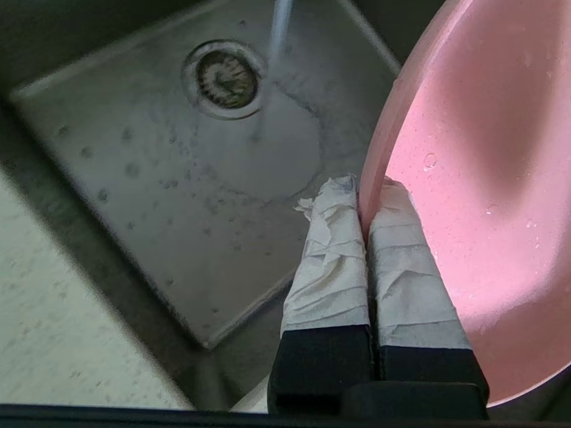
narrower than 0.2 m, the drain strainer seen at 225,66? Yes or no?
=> yes
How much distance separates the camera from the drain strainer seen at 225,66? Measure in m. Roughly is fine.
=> 0.58
